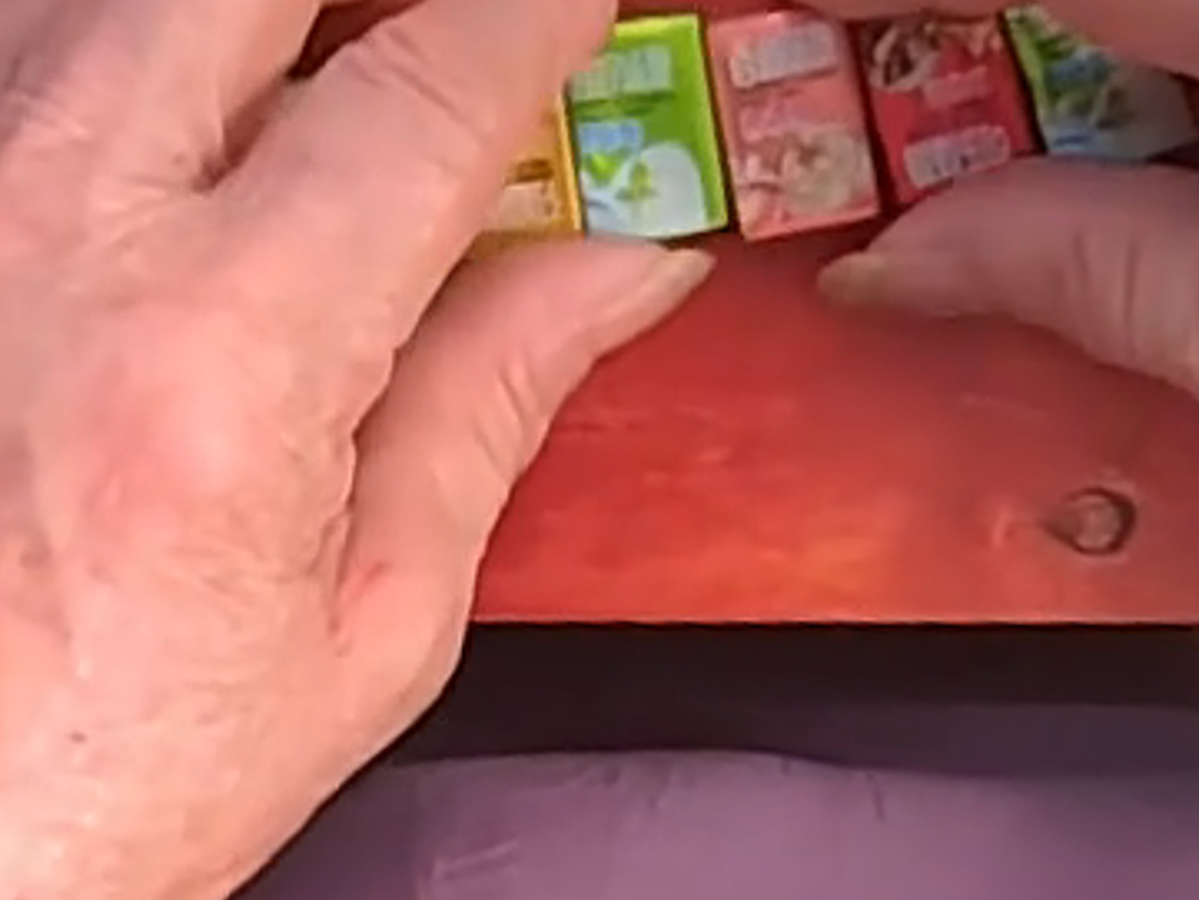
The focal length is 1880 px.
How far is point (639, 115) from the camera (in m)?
0.214
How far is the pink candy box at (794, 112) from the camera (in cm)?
21.4
